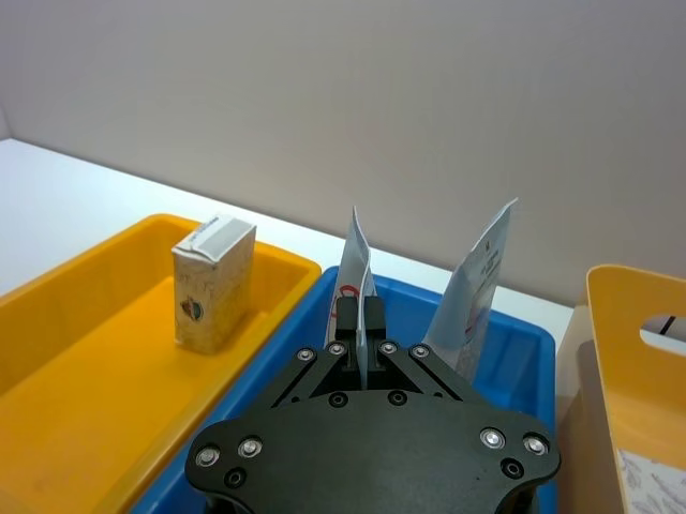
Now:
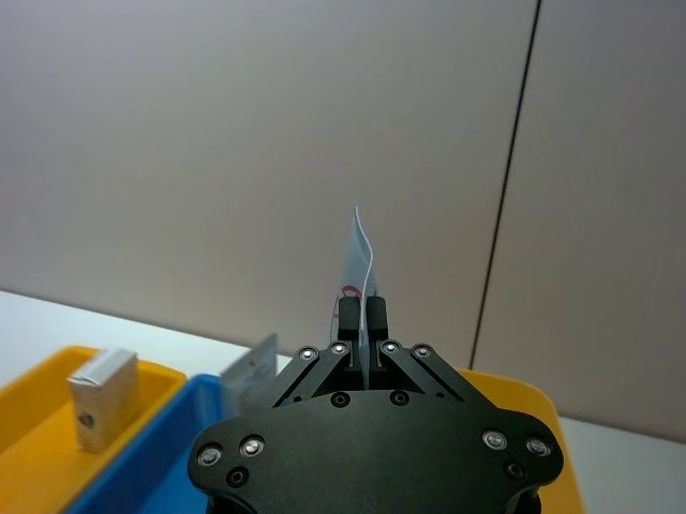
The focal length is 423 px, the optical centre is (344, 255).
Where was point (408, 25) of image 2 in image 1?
out of view
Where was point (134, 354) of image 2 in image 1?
[254, 228]
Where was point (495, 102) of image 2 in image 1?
out of view
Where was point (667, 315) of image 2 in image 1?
out of view
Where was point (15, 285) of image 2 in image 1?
[83, 149]
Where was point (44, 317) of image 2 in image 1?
[117, 187]
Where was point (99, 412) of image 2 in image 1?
[208, 301]
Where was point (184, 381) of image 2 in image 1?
[319, 274]
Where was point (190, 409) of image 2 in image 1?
[324, 312]
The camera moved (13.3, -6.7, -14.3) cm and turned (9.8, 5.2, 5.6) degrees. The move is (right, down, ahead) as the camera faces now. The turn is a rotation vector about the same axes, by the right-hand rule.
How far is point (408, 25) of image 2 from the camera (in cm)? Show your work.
Match in image 1: out of view, so can't triangulate
Depth ≈ 44.0 cm
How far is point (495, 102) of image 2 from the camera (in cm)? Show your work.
Match in image 1: out of view, so can't triangulate
Depth ≈ 44.5 cm
